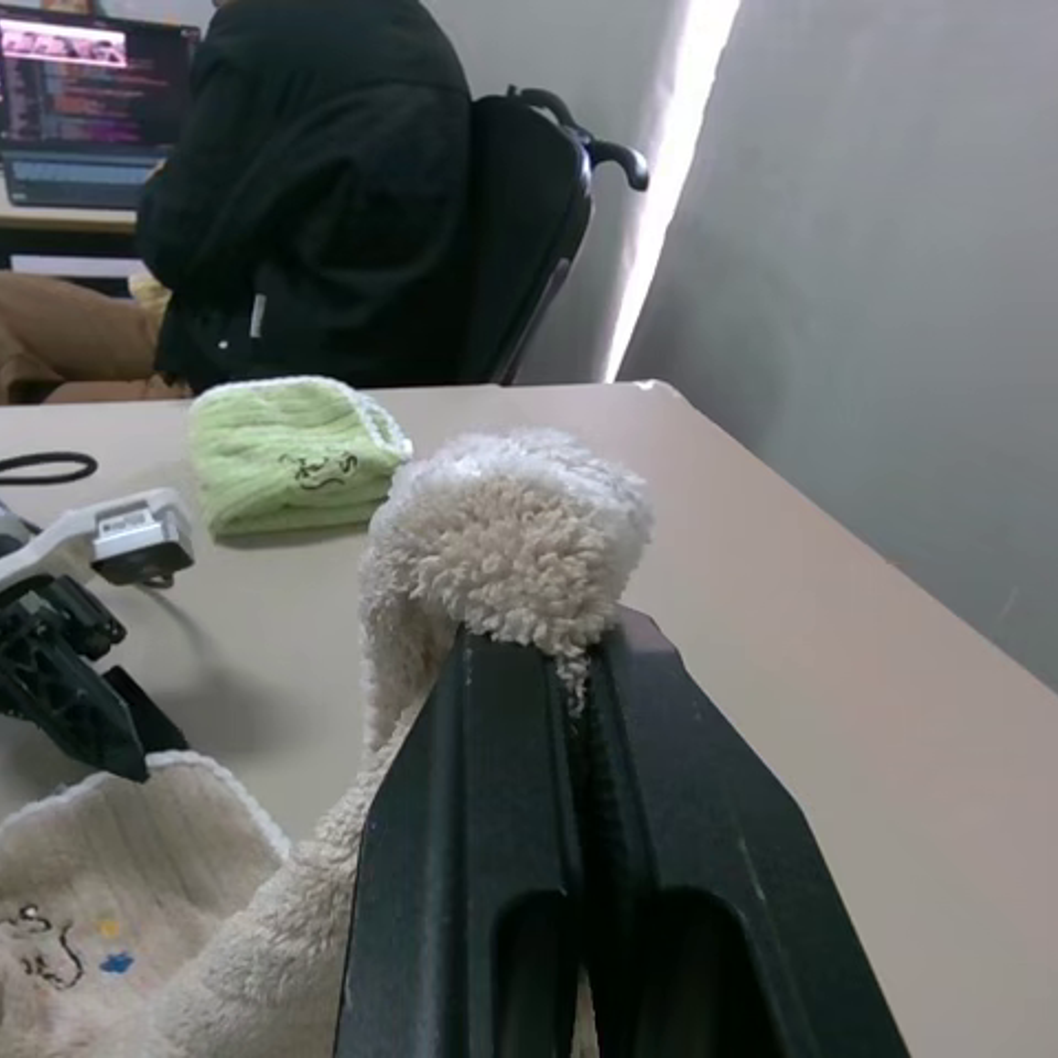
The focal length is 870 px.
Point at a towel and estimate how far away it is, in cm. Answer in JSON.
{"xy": [294, 452], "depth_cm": 57.0}
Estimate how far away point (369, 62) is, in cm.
93.7
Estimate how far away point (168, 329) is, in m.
1.03
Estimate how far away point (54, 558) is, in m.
0.36
